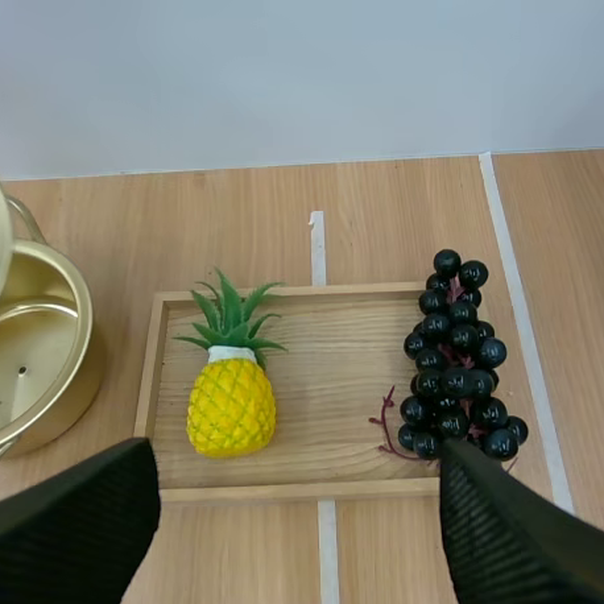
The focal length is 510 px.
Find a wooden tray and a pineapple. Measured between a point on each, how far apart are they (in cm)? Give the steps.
Wooden tray: at (344, 332), depth ≈ 40.3 cm
Pineapple: at (234, 405), depth ≈ 31.9 cm
Offset in the image plane ≈ 8.0 cm
Depth offset = 40.3 − 31.9 = 8.4 cm
Distance = √(offset in the image plane² + depth offset²) = √(8.0² + 8.4²) = 11.6 cm
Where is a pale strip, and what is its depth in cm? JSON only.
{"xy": [517, 296], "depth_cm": 42.4}
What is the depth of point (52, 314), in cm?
39.5
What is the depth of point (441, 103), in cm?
43.7
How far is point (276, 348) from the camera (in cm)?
39.9
